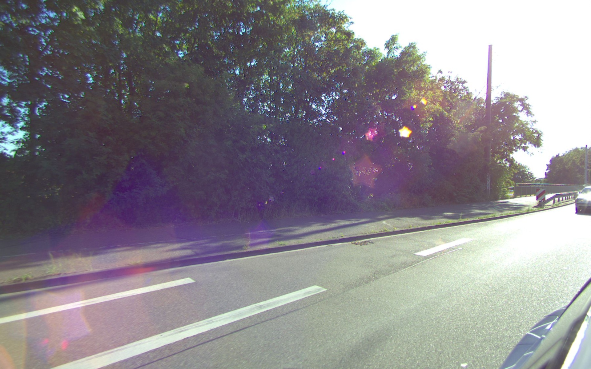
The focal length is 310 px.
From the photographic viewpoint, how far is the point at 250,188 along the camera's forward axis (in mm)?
10508

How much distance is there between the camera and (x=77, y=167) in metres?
7.60

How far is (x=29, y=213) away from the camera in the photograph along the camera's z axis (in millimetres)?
7721

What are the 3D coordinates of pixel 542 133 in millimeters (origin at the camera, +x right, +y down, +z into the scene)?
(21371, -3888, 25975)

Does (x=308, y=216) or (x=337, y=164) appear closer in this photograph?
(x=308, y=216)

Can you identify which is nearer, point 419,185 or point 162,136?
point 162,136

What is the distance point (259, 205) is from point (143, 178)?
3985 millimetres

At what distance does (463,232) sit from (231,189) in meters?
7.30

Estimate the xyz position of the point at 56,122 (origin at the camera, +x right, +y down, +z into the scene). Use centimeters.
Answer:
(-576, -138, 749)

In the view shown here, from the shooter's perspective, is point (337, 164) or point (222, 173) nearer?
point (222, 173)

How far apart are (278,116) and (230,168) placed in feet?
14.5

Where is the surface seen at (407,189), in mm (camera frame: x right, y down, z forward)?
(6698, 475, 17705)

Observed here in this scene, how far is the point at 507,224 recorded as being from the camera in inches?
437

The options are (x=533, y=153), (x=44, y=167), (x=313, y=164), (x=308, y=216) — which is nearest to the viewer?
(x=44, y=167)

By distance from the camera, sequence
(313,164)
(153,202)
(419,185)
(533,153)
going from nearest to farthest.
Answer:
(153,202), (313,164), (419,185), (533,153)

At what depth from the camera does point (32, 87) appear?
24.6 ft

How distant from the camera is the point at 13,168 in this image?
7401mm

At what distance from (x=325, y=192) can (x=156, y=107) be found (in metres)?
7.05

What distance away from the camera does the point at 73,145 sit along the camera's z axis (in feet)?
24.2

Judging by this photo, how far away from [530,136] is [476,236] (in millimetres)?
24069

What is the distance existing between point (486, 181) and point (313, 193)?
1752 centimetres

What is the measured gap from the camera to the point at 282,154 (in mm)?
11375

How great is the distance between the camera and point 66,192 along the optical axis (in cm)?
776
